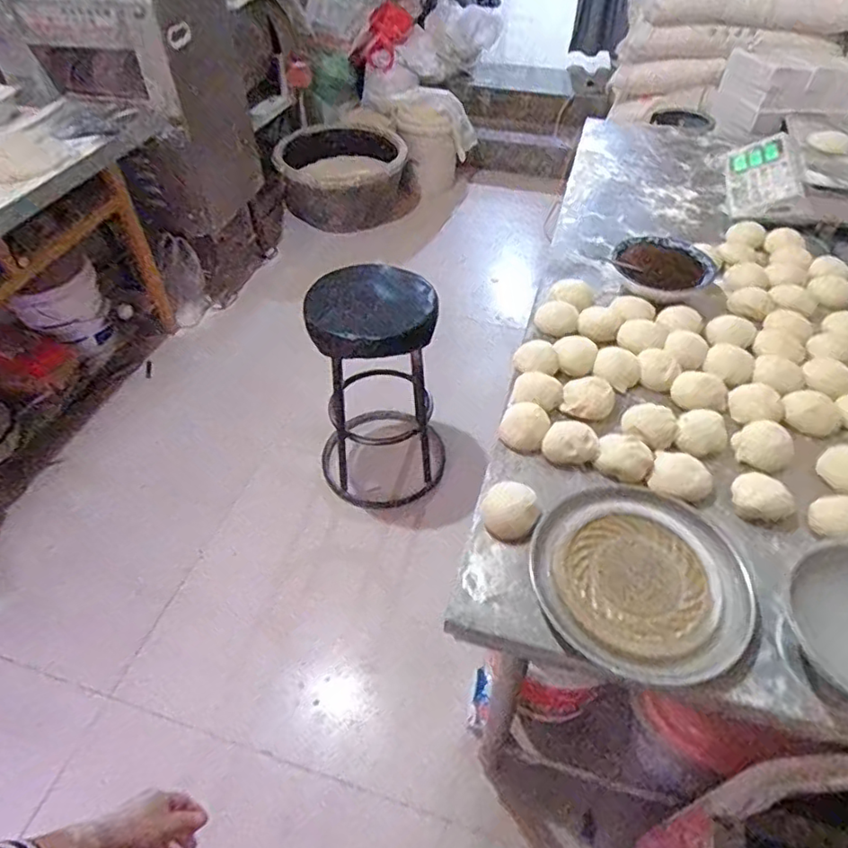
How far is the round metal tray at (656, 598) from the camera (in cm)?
67.7
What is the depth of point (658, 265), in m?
1.031
